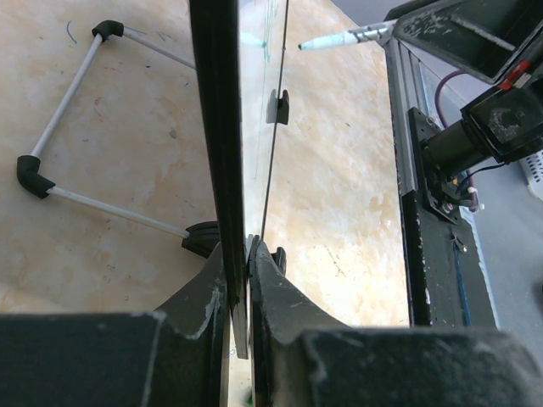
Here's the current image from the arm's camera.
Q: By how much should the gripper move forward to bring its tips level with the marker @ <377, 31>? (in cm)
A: 16.4
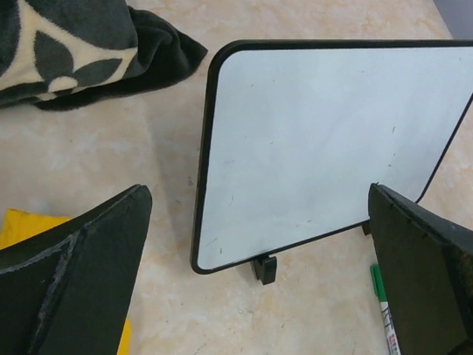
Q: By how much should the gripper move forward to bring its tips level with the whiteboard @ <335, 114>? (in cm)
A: 13.1
